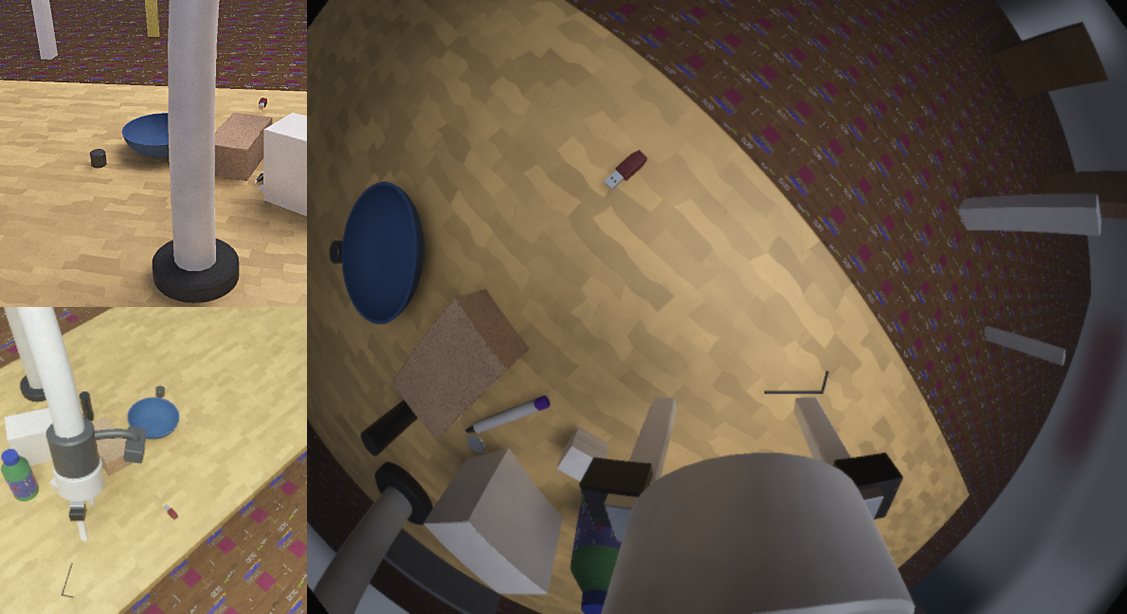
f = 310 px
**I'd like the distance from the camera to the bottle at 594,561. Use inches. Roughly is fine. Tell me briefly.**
The depth is 6 inches.

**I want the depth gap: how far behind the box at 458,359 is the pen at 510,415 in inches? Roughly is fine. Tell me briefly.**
Around 2 inches deeper.

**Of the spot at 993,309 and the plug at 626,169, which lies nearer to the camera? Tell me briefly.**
The plug at 626,169 is nearer.

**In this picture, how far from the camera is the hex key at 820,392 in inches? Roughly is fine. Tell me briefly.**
Approximately 11 inches.

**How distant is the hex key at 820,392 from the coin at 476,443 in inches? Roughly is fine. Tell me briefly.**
About 13 inches.

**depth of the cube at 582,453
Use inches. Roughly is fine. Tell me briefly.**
8 inches from the camera.

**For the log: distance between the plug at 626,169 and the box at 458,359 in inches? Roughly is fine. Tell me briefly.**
Roughly 7 inches in a straight line.

